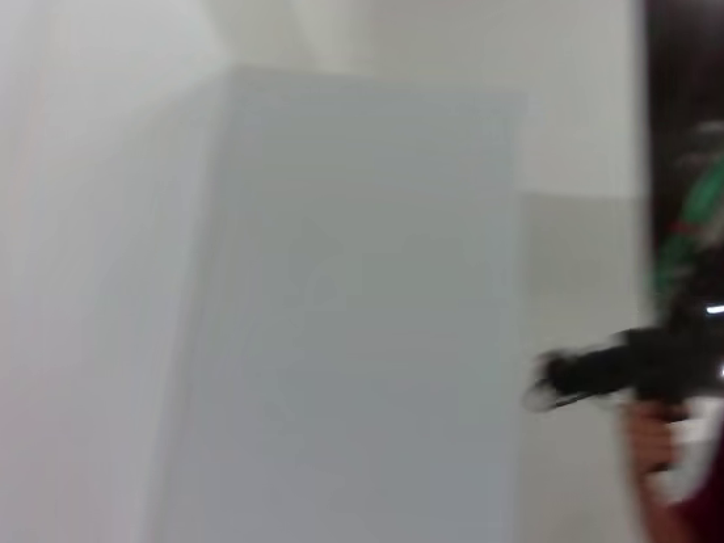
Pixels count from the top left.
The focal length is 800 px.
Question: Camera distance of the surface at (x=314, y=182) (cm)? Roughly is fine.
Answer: approx. 100 cm

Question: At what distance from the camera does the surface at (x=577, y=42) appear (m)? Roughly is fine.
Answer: approx. 2.39 m

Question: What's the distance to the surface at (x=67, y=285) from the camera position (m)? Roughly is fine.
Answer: approx. 0.68 m

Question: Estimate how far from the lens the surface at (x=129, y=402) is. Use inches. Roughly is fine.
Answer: approx. 32 in

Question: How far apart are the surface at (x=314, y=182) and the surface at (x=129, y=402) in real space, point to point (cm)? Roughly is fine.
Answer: approx. 36 cm

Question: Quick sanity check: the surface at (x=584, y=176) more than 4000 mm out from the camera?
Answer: no

